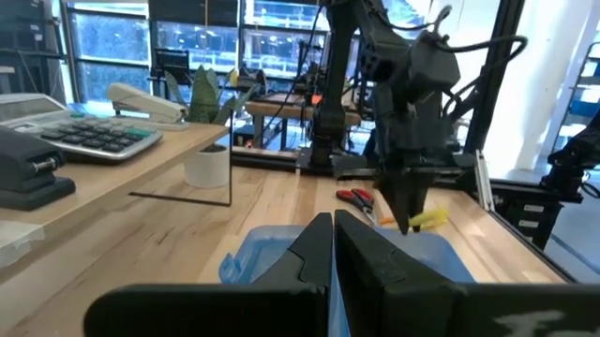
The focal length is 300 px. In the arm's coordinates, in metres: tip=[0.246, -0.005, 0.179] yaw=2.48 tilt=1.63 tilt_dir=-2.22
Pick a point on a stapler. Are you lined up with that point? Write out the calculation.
Stapler: at (32, 187)
Where the gripper would land if it went straight down: below the picture
Gap right in the picture ≈ -0.186 m
Gap up in the picture ≈ 0.084 m
Picture right, in the arm's axes = (cos(yaw), sin(yaw)) = (cos(2.48), sin(2.48)) = (-0.789, 0.614)
Picture up, in the arm's axes = (-sin(yaw), cos(yaw)) = (-0.614, -0.789)
Move = gap right × picture right + gap up × picture up = -0.186 × (-0.789, 0.614) + 0.084 × (-0.614, -0.789) = (0.095, -0.180) m
Target = tip + move = (0.246, -0.005) + (0.095, -0.180) = (0.341, -0.185) m
Distance to move = √(0.095² + (-0.180)²) = 0.204 m
Lined up (within 0.02 m)? 0.204 ≥ 0.02, so no
